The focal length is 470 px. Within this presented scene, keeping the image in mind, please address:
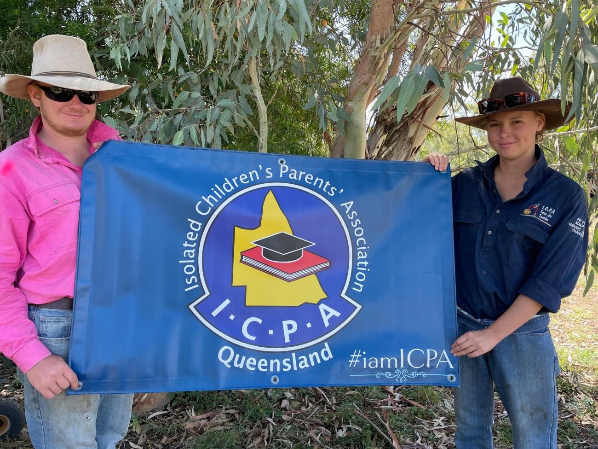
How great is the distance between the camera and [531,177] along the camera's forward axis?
182cm

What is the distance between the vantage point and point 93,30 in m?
3.45

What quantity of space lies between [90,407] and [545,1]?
2.70 m

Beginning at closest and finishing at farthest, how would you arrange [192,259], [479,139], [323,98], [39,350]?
1. [39,350]
2. [192,259]
3. [323,98]
4. [479,139]

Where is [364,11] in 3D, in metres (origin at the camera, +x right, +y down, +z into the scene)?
(0.53, -1.72, 3.80)

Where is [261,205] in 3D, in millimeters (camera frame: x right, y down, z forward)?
(-147, -77, 1874)

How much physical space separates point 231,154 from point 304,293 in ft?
2.04

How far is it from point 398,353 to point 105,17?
3261 mm

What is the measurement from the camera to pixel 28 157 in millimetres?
1538

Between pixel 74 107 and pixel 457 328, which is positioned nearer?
pixel 74 107

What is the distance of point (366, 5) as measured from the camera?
3.79 m

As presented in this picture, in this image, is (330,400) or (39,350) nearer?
(39,350)

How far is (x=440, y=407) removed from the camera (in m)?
3.24

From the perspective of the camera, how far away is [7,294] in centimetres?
148

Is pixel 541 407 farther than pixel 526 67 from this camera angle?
No

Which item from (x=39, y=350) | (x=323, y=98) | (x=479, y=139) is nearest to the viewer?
(x=39, y=350)

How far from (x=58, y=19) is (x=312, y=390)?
3287mm

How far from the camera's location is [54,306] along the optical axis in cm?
161

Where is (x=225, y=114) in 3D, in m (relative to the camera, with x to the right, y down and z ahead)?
(-0.37, -0.56, 2.39)

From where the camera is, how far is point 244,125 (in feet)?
8.91

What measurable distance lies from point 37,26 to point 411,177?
2.83 meters

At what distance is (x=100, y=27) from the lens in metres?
3.55

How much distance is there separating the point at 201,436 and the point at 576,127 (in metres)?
2.96
